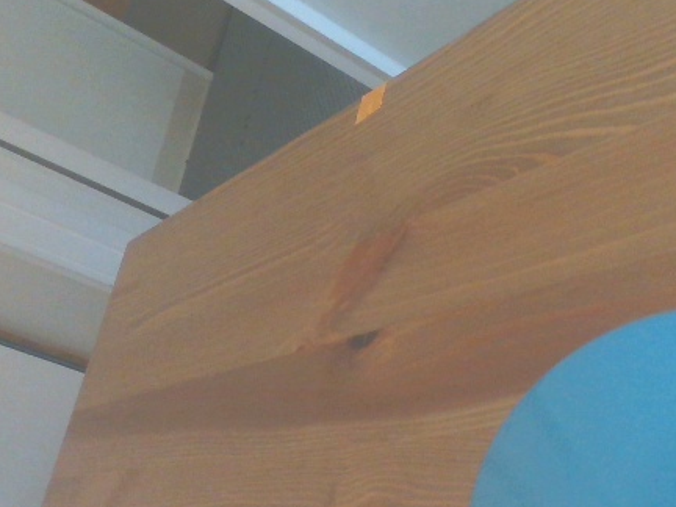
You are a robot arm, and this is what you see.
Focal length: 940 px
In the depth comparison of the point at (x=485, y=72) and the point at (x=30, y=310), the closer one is the point at (x=485, y=72).
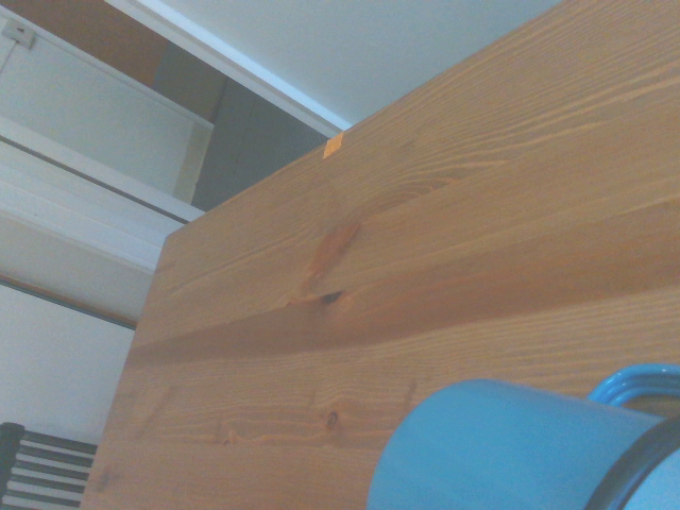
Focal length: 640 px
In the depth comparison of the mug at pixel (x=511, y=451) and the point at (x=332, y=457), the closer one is the mug at pixel (x=511, y=451).
